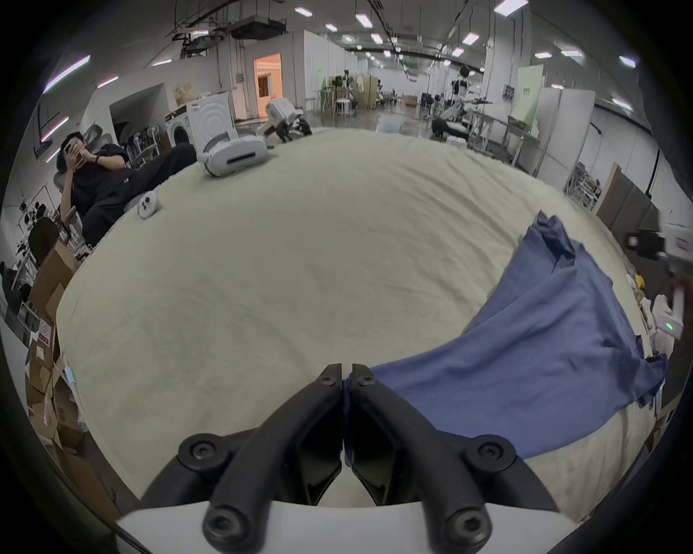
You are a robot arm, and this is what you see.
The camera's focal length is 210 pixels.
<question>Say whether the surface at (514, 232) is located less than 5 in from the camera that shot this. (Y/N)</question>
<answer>N</answer>
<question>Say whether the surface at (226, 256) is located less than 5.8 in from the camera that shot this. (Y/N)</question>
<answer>N</answer>
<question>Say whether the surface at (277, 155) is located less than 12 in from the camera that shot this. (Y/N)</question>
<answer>N</answer>
